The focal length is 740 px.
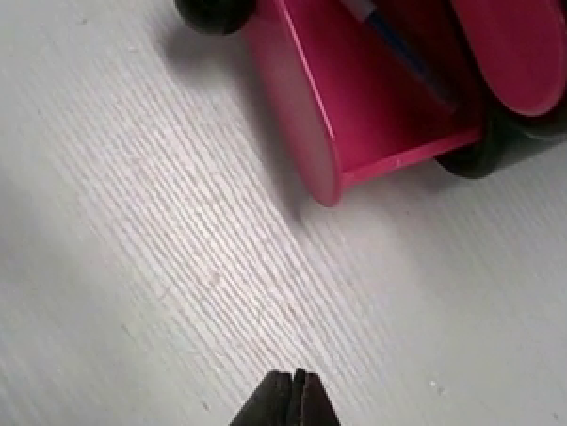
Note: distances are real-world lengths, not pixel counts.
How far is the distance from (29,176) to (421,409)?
186mm

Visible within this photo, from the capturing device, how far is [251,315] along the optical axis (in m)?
0.301

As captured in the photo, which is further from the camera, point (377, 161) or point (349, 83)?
point (349, 83)

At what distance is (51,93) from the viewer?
0.303 m

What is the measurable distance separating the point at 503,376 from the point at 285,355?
0.100 metres

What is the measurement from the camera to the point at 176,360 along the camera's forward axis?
29.1 cm

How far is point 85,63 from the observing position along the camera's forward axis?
30.8 cm

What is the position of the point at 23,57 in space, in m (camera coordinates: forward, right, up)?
(0.304, -0.101, 0.060)

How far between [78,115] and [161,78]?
37 mm

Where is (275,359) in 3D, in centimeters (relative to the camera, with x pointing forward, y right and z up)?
(29.9, -0.3, -6.0)

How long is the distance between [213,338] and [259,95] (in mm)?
104

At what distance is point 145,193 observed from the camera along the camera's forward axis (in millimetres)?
303

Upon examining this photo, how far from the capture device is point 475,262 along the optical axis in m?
0.327

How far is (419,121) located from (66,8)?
15.0 centimetres

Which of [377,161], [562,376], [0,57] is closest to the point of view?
[377,161]

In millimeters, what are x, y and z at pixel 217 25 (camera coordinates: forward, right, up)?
(286, -24, 69)

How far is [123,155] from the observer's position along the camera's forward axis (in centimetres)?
30.4

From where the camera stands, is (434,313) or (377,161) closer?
(377,161)

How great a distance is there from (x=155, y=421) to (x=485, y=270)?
0.516 ft

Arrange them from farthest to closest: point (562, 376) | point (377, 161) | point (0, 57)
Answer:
point (562, 376) → point (0, 57) → point (377, 161)

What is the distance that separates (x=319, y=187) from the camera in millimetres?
291

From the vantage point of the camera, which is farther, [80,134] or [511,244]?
[511,244]

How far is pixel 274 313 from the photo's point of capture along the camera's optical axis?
0.994ft
